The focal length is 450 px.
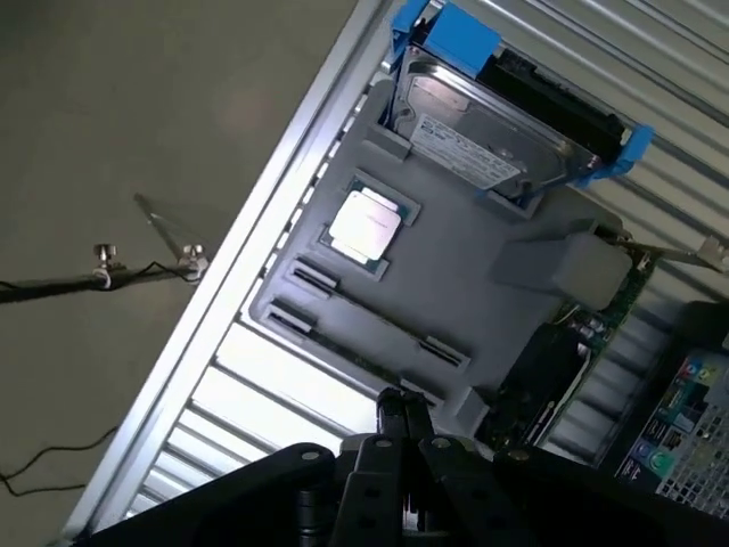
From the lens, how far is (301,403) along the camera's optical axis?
1.156 feet

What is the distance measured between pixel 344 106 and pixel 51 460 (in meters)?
1.366

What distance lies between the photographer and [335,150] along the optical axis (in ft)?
1.108

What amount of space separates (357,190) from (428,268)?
0.254ft

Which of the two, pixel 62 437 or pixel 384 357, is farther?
pixel 62 437

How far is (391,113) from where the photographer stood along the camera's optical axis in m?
0.283

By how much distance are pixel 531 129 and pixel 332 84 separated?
192 millimetres

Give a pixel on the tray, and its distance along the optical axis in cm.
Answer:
(478, 275), 33.4 cm

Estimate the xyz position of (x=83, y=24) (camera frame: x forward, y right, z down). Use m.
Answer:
(1.175, -0.742, -0.673)

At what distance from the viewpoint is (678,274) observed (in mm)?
348

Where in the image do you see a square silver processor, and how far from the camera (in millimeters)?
[365,221], 319 millimeters

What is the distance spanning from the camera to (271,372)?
1.149 ft

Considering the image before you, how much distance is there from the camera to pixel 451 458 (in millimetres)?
104

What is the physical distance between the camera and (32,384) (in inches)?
47.56

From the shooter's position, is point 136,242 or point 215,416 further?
point 136,242

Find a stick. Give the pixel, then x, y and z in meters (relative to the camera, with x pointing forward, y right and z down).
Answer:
[367,311], at (0.318, 0.003, 0.023)

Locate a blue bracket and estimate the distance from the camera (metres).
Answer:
[463,41], 0.179 metres

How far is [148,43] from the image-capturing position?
3.853 feet

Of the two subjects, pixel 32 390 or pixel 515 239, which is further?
pixel 32 390

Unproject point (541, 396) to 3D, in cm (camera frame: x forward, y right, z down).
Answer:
(27.2, 10.8, 7.2)

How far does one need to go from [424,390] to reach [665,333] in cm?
20.0
